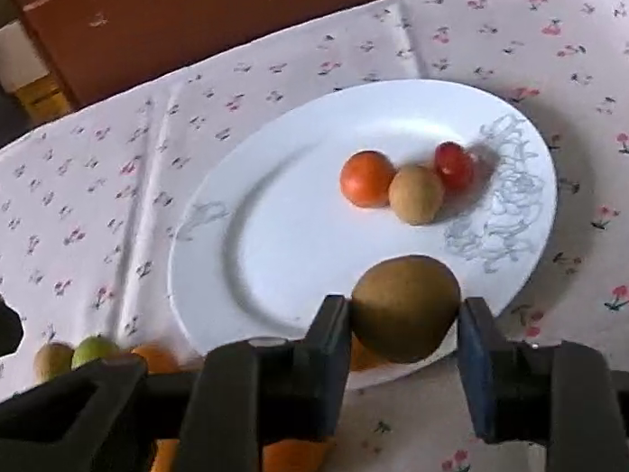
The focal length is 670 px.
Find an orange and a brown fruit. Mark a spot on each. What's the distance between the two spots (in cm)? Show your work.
Orange: pixel (366, 172), depth ≈ 33.6 cm
Brown fruit: pixel (407, 299), depth ≈ 13.9 cm
Difference in the image plane ≈ 2.8 cm
Depth difference = 33.6 − 13.9 = 19.7 cm
Distance = √(difference in the image plane² + depth difference²) = √(2.8² + 19.7²) = 19.9 cm
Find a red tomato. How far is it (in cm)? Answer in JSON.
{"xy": [452, 161], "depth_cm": 33.0}
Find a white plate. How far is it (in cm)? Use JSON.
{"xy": [272, 238], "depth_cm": 35.0}
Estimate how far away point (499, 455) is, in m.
0.231
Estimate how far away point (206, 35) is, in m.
0.512
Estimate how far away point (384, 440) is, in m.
0.249
